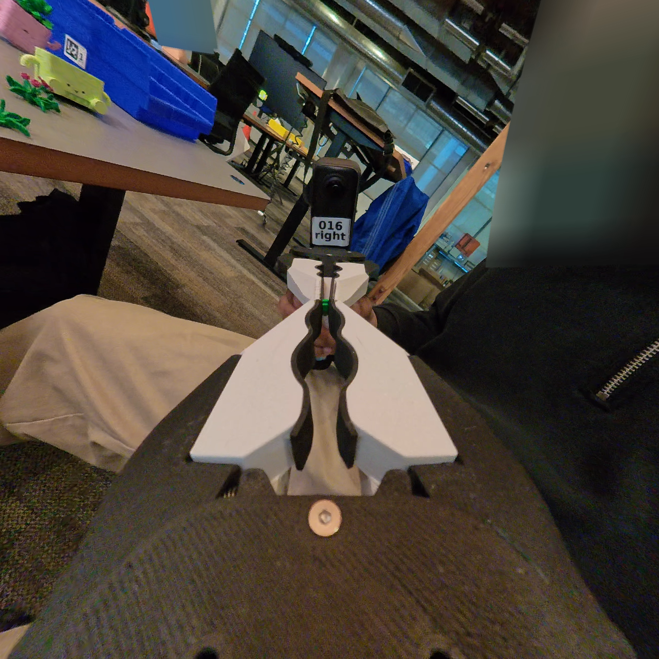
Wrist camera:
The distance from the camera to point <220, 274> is 1615 mm.
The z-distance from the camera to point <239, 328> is 1337 mm.
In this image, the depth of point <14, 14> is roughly 399 mm.
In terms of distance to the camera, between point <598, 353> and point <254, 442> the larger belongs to point <598, 353>.
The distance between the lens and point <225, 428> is 71 mm.
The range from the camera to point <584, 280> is 237 mm.
